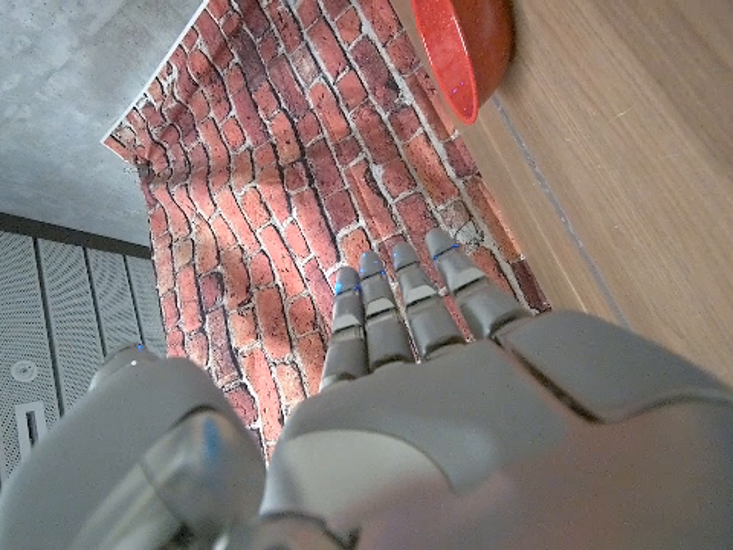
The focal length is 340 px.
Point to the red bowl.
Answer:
[466,55]

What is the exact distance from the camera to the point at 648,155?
24.2cm

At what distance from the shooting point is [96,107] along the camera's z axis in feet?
3.38

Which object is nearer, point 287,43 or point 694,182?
point 694,182

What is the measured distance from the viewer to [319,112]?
88.0 cm

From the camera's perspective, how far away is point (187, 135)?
3.371 ft

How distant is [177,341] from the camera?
0.80 m

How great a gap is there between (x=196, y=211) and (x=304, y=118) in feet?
1.25

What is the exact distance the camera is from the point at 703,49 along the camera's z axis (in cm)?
17.7

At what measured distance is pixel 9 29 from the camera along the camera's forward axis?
2.582 ft

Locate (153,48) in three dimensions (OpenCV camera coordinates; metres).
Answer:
(-0.634, -0.616, 0.965)

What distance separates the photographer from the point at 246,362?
2.392ft

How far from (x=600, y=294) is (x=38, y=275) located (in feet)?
5.72

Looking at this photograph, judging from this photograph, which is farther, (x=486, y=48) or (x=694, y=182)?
(x=486, y=48)

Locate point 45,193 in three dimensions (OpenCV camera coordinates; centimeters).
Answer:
(-123.7, -28.8, 119.9)

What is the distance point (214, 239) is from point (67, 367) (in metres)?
0.86

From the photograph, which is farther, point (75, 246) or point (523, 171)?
point (75, 246)

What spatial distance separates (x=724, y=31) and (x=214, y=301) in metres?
0.84
